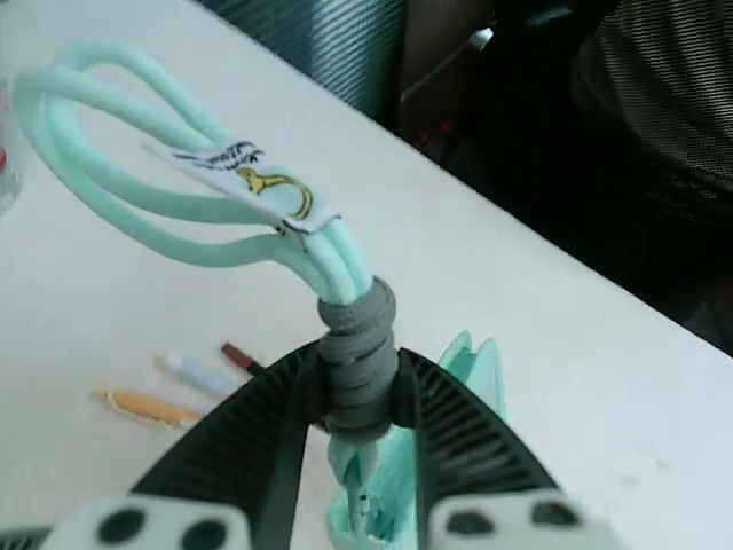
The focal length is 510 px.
1. Can you tell how far the grey wrapped collar @ 364,315 is from the camera (inches)? Leave out the unit.
4.5
2. Estimate the distance between the camera and the small white tag @ 246,177. In inches, please. Leave out the unit.
4.2
3. Are the camera and pixel 252,358 separated by more than 6.7 inches? Reply YES or NO.
YES
